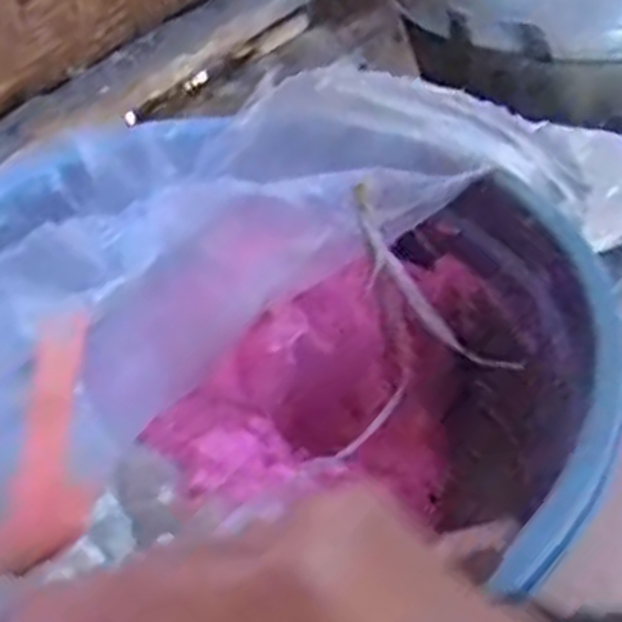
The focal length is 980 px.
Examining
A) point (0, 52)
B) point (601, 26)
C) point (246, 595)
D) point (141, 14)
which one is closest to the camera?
point (246, 595)

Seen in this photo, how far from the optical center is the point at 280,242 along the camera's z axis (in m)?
0.562

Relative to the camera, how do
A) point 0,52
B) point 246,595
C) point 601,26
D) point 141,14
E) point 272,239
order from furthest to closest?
point 141,14 > point 0,52 > point 601,26 > point 272,239 > point 246,595

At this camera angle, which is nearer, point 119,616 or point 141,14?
point 119,616

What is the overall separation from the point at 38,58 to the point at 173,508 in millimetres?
732

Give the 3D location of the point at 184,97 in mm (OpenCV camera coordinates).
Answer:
(-169, -284, 1299)

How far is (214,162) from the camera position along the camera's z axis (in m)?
0.577

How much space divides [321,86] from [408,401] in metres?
0.199

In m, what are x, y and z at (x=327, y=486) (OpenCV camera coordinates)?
(0.010, 0.101, 0.577)

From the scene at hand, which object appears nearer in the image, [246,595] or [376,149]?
[246,595]

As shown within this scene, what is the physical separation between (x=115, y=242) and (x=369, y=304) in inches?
5.95

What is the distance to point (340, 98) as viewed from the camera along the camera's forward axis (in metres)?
0.579

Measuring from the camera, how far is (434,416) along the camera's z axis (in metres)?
0.614

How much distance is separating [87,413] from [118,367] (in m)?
0.028

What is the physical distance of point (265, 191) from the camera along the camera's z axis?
1.798 ft

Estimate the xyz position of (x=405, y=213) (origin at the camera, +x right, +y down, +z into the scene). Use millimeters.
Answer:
(55, -57, 569)

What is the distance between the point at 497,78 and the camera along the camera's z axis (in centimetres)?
106.2

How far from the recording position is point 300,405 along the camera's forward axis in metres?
0.627

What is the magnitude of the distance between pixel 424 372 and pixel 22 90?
0.710 metres

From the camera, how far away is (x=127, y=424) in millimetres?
543

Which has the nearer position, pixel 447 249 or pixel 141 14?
pixel 447 249

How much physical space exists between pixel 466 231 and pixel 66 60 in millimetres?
758

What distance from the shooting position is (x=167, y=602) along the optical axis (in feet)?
0.738
